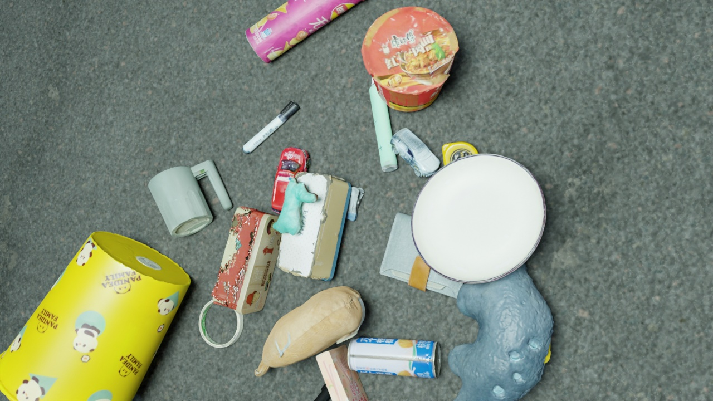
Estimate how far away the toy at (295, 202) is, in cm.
80.1
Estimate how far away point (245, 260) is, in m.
0.822
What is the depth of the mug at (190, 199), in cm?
92.7
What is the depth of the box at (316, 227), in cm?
83.2
